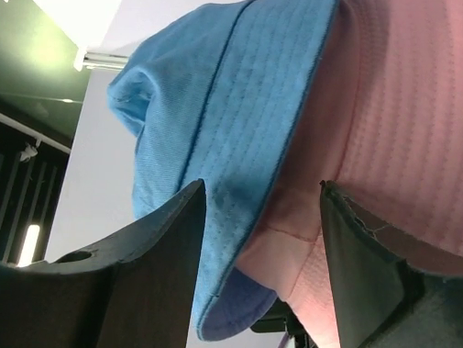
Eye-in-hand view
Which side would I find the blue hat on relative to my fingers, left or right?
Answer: I'd say left.
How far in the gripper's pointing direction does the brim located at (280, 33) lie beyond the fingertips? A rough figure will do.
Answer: About 6cm.
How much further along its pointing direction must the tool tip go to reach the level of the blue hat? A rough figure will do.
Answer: Looks like 4cm.
